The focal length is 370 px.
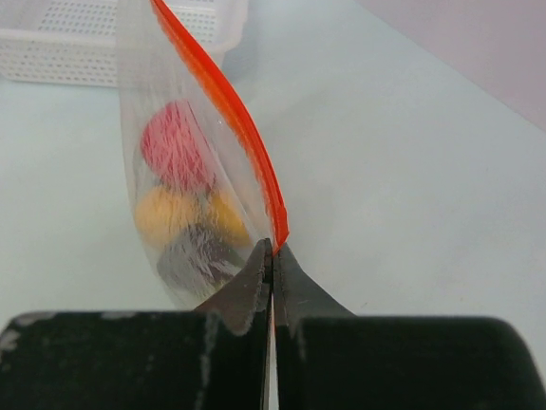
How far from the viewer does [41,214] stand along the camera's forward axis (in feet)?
1.35

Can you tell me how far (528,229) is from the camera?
47.4cm

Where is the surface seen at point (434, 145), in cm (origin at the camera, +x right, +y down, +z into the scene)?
(22.3, -8.2, 52.2)

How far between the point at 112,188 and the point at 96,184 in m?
0.02

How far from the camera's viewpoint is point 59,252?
39.4 centimetres

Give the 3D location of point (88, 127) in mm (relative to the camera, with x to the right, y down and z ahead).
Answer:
(-230, -97, 476)

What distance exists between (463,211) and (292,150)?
0.23 meters

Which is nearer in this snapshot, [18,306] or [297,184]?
[18,306]

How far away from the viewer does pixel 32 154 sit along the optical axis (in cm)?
44.9

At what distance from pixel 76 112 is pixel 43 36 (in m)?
0.10

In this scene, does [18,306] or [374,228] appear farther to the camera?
[374,228]

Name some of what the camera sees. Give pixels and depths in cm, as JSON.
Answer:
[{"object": "strip", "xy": [277, 225], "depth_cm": 14.3}]

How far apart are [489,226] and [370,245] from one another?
0.16m

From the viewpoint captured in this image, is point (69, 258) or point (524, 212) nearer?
point (69, 258)

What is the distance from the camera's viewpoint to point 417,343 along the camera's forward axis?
0.118 ft

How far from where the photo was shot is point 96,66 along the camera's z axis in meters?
0.45

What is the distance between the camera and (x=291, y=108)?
52.6 centimetres

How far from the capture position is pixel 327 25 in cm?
63.5
